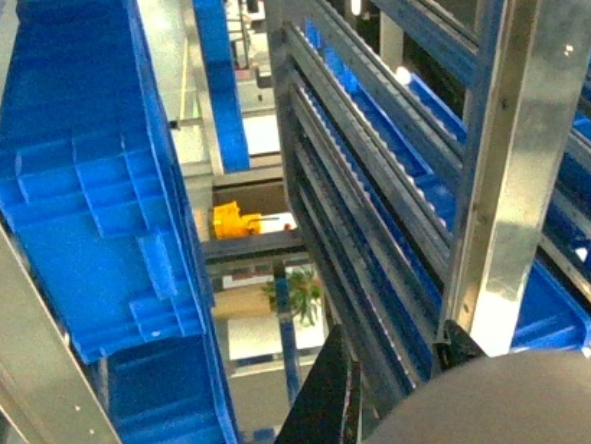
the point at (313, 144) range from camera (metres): 1.485
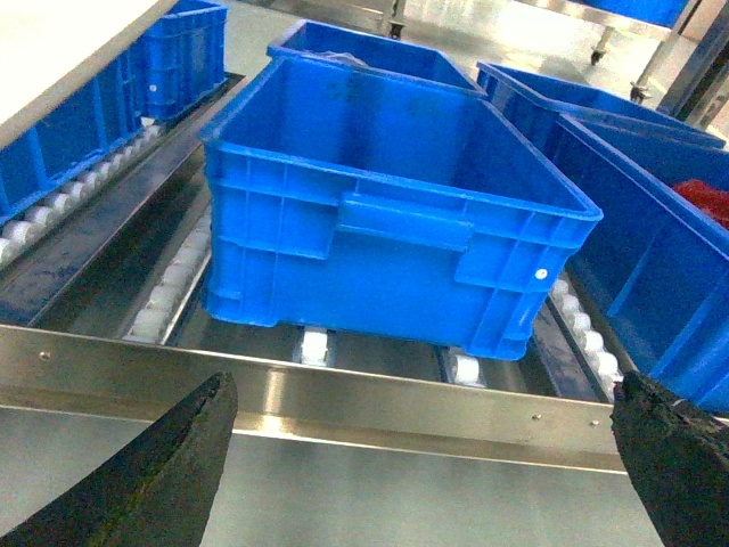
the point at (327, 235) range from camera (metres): 0.362
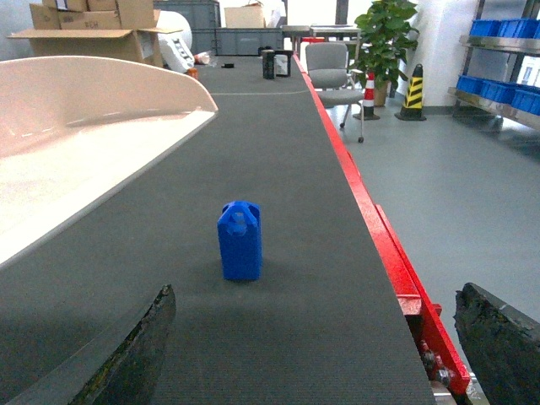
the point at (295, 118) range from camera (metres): 1.076
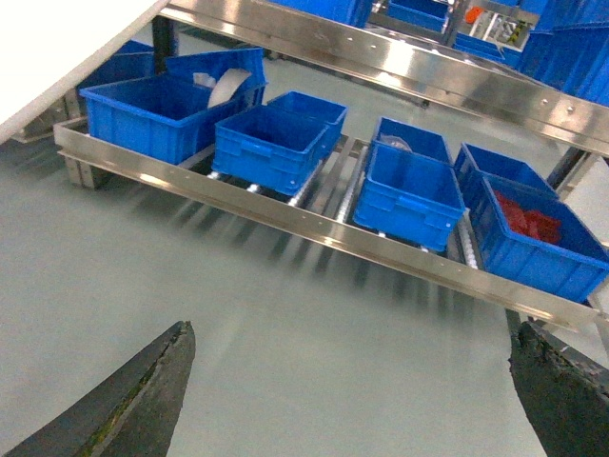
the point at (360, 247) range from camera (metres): 1.239
